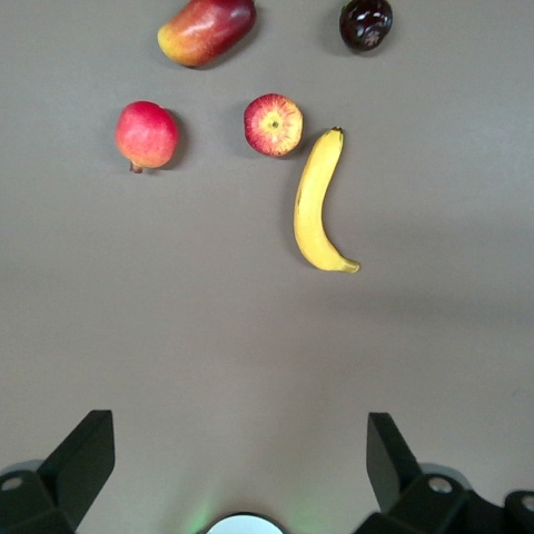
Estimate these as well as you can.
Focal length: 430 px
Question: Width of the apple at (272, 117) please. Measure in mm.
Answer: 68

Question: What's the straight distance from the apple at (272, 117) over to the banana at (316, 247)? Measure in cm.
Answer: 17.3

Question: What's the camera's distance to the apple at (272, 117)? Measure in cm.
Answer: 50.2

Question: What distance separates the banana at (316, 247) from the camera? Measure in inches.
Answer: 22.4

